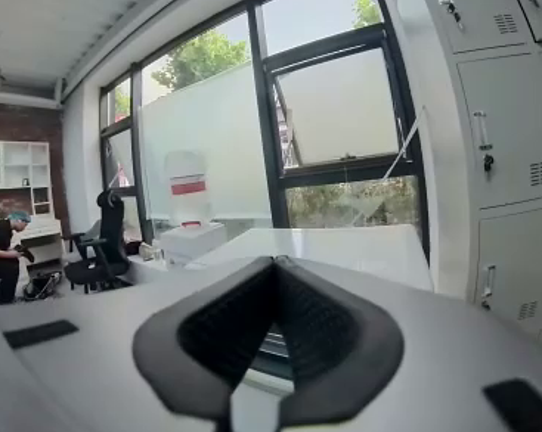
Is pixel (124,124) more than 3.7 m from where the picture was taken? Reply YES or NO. NO
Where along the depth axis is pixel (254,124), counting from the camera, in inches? 63.0
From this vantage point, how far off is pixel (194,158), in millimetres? 1245
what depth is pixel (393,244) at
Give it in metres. 0.398
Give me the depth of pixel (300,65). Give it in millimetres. 1307
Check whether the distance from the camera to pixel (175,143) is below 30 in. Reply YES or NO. NO
